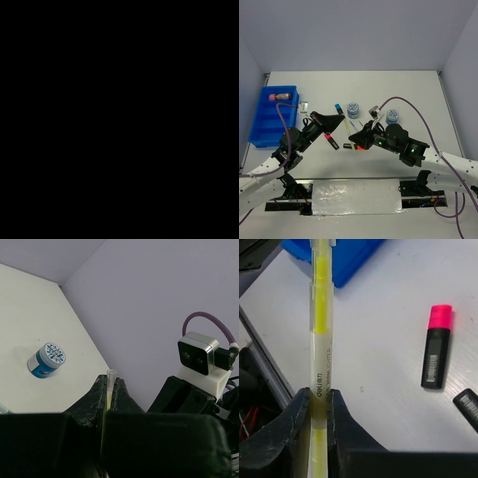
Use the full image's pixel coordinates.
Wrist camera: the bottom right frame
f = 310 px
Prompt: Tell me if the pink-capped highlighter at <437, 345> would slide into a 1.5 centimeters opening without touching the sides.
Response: nope

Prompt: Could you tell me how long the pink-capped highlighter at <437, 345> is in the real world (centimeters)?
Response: Around 10.6 centimeters long.

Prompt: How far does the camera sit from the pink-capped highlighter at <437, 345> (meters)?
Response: Approximately 0.361 meters.

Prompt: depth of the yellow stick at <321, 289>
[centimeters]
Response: Roughly 12.5 centimeters.

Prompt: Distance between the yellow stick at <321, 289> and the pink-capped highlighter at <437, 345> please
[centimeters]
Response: Just about 26.8 centimeters.

